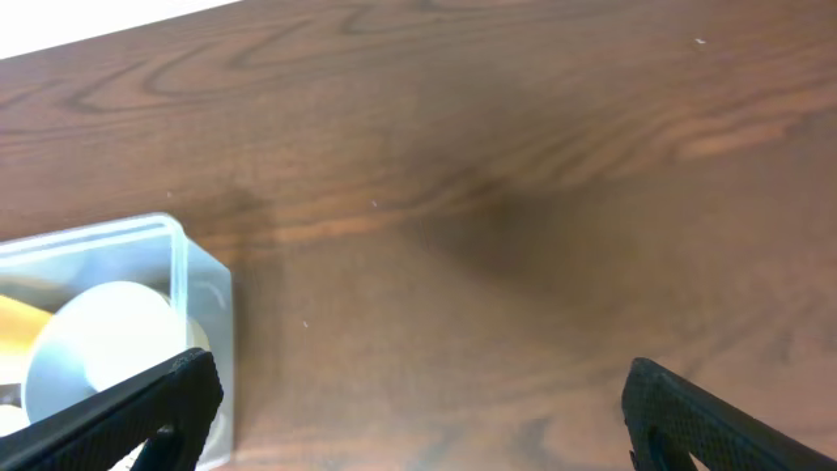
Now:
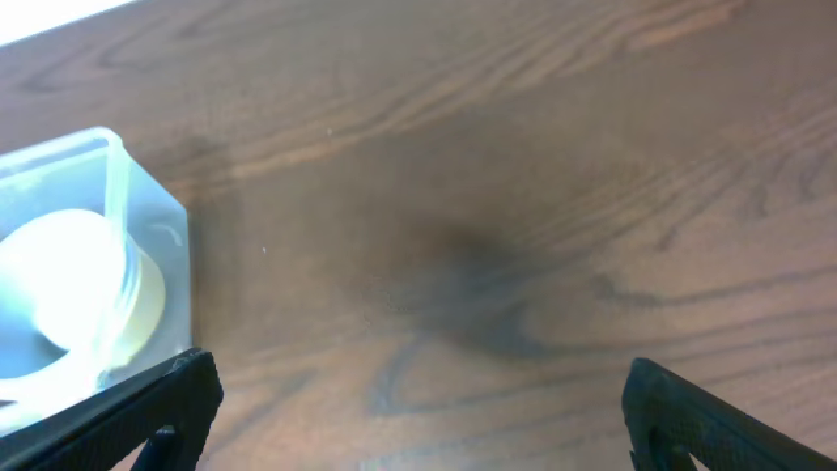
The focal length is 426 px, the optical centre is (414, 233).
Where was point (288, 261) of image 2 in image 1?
[328, 338]
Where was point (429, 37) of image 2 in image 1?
[479, 110]
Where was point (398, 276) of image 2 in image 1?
[432, 370]
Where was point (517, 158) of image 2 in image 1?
[555, 262]
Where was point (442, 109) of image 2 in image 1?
[487, 196]
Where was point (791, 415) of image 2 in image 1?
out of view
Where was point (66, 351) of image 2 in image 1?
hidden
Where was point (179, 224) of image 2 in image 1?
[223, 285]
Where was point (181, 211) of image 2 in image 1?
[225, 272]
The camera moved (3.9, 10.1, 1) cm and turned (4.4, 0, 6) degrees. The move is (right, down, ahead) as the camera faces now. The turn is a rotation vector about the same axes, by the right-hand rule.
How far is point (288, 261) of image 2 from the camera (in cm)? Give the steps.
Match in image 1: (328, 338)
Lens distortion: small
With the camera's turn undone = (328, 338) rotated by (-4.4, 0, -6) degrees = (339, 382)
Disparity in y = 382 - 261 = 121 px
Pixels from centre = 382 - 233 = 149 px
Depth = (focal length * move down - pixels from centre * move ahead) / disparity = (426 * 10.1 - 149 * 1) / 121 = (4302.6 - 149) / 121 = 4153.6 / 121 = 34.3 cm
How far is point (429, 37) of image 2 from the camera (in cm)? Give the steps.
Match in image 1: (479, 110)
Lens distortion: small
With the camera's turn undone = (479, 110) rotated by (-4.4, 0, -6) degrees = (466, 139)
Disparity in y = 139 - 37 = 102 px
Pixels from centre = 139 - 233 = -94 px
Depth = (focal length * move down - pixels from centre * move ahead) / disparity = (426 * 10.1 - (-94) * 1) / 102 = (4302.6 - (-94)) / 102 = 4396.6 / 102 = 43.1 cm
